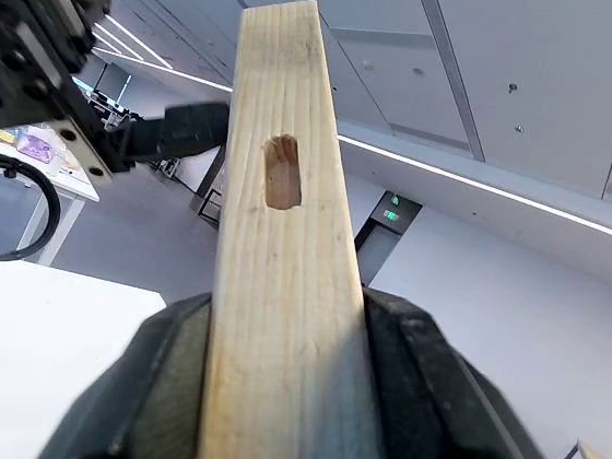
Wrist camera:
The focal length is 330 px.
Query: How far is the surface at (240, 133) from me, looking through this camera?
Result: 11.7 cm
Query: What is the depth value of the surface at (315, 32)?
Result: 14.5 cm
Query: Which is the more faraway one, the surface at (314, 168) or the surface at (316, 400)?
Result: The surface at (314, 168)
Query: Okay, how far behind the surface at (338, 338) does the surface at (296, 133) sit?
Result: 4.0 cm
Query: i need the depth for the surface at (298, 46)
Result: 14.1 cm
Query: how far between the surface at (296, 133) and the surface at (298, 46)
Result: 5.0 cm
